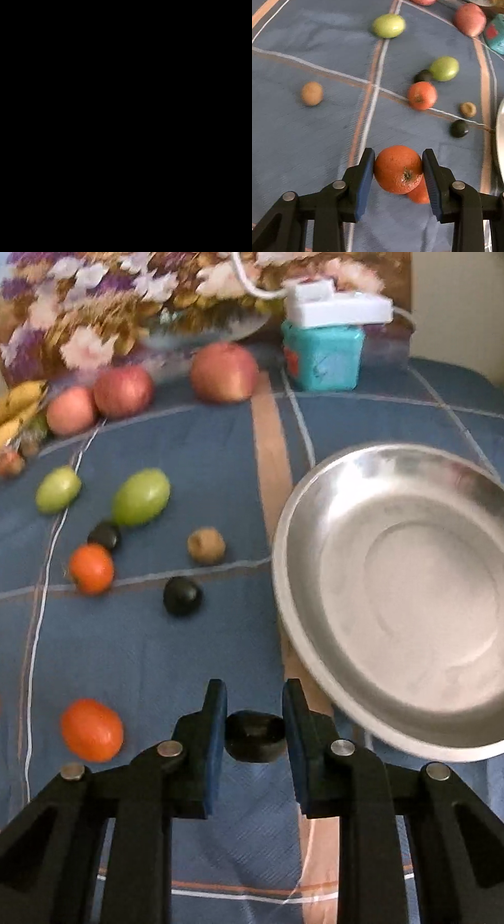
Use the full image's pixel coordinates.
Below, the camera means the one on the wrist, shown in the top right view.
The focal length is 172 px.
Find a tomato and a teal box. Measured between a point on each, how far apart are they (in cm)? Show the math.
Tomato: at (422, 96), depth ≈ 21.0 cm
Teal box: at (502, 38), depth ≈ 34.9 cm
Offset in the image plane ≈ 28.5 cm
Depth offset = 34.9 - 21.0 = 13.9 cm
Distance = √(offset in the image plane² + depth offset²) = √(28.5² + 13.9²) = 31.7 cm
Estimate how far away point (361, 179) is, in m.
0.08
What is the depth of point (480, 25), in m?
0.32
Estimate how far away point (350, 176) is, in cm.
8.3
